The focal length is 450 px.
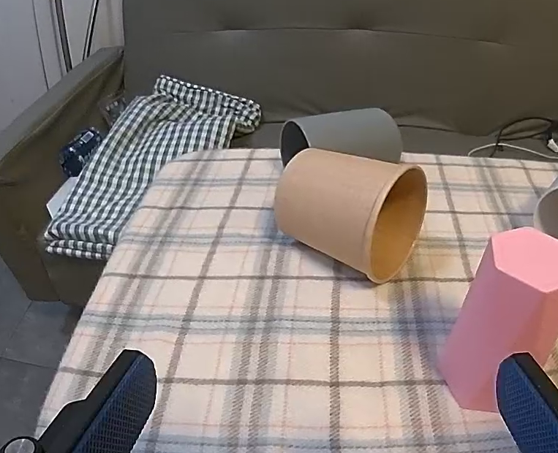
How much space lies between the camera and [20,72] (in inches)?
47.61

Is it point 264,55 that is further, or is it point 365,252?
point 264,55

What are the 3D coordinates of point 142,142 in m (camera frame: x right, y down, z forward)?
(-0.275, -0.167, 0.862)

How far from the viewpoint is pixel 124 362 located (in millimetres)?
100

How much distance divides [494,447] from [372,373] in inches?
3.42

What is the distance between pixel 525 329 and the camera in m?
0.19

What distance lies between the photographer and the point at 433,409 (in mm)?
232

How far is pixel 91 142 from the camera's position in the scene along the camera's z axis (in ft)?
2.90

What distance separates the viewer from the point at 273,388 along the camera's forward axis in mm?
252

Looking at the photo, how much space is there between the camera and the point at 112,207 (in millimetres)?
743

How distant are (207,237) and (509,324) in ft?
0.82

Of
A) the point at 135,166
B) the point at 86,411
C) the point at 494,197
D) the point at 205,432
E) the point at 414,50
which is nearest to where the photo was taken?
the point at 86,411

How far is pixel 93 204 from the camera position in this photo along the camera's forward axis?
75.0 centimetres

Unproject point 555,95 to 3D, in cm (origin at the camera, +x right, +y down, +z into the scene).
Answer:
(67.3, -33.0, 92.6)

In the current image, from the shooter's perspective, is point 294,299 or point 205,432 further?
point 294,299

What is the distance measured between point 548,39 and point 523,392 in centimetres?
109.0

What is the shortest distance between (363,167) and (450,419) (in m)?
0.17

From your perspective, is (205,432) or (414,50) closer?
(205,432)

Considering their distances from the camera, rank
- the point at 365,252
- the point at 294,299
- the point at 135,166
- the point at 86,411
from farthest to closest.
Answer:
the point at 135,166, the point at 294,299, the point at 365,252, the point at 86,411

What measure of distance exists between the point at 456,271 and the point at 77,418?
30.7 centimetres

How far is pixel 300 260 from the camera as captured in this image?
347mm

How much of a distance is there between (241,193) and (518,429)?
357 millimetres

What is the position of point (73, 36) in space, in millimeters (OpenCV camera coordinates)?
(-607, -545, 1131)
